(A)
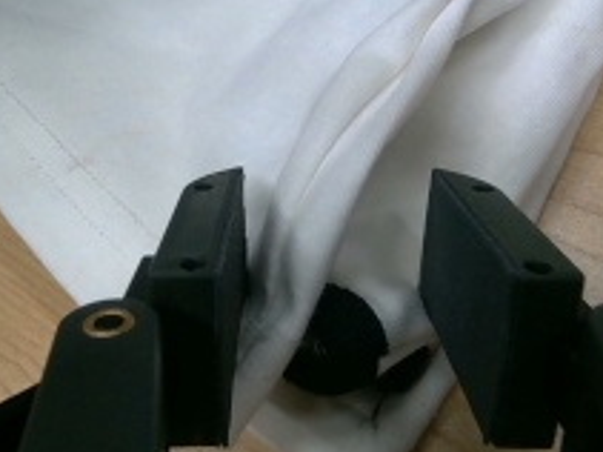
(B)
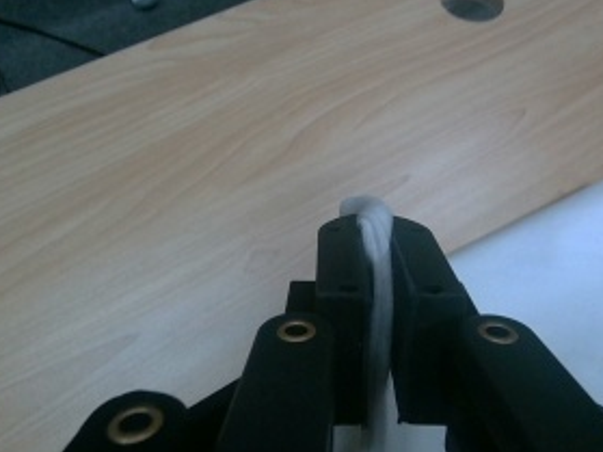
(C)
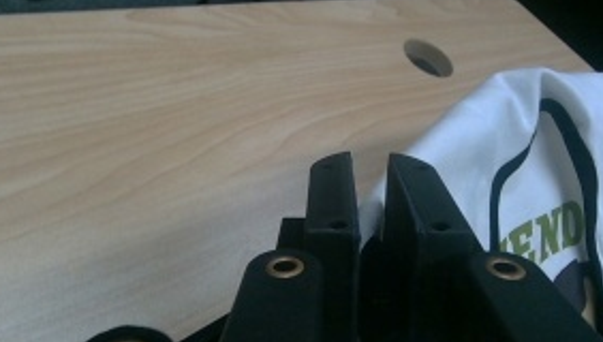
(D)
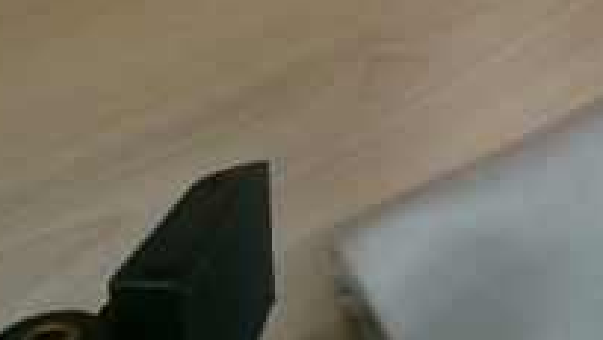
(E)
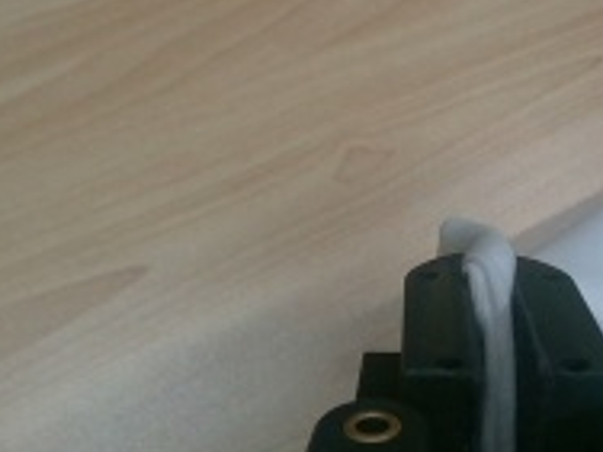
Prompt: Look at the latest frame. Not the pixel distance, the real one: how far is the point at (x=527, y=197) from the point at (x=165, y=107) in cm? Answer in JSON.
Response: {"result_cm": 12}

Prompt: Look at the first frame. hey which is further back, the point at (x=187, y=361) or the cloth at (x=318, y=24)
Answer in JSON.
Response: {"result": "cloth at (x=318, y=24)"}

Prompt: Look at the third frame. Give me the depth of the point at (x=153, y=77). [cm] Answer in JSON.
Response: {"result_cm": 28}

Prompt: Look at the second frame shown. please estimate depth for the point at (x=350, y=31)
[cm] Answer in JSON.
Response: {"result_cm": 34}

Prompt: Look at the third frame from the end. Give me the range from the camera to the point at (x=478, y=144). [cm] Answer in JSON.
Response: {"result_cm": 17}

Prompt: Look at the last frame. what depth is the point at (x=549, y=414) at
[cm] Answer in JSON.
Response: {"result_cm": 7}

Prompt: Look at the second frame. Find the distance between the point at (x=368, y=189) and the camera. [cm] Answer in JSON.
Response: {"result_cm": 28}

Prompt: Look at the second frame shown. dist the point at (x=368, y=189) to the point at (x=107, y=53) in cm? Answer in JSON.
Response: {"result_cm": 127}

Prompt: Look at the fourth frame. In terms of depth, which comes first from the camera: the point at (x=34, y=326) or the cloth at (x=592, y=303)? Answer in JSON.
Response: {"result": "point at (x=34, y=326)"}

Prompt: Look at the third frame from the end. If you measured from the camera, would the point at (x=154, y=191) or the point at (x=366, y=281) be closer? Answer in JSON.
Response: {"result": "point at (x=366, y=281)"}

